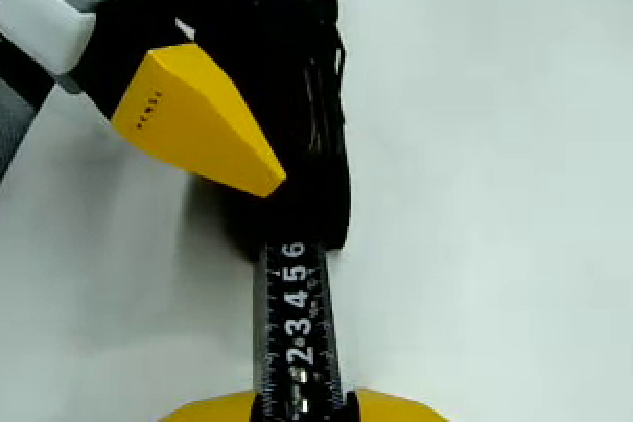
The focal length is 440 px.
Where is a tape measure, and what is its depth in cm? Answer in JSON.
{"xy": [301, 391], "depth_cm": 10.9}
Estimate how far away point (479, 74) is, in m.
0.235
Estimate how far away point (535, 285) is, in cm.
14.2
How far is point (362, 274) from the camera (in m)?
0.160
